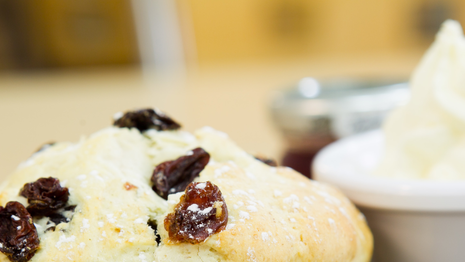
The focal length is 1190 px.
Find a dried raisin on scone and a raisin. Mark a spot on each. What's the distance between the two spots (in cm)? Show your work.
Dried raisin on scone: at (197, 214), depth ~ 21.1 cm
Raisin: at (147, 120), depth ~ 24.0 cm
Difference across the image ~ 2.3 cm
Depth difference = 24.0 - 21.1 = 2.9 cm
Straight-line distance = sqrt(difference across the image**2 + depth difference**2) = sqrt(2.3**2 + 2.9**2) = 3.7 cm
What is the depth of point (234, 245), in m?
0.21
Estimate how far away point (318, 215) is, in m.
0.23
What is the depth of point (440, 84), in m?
0.27
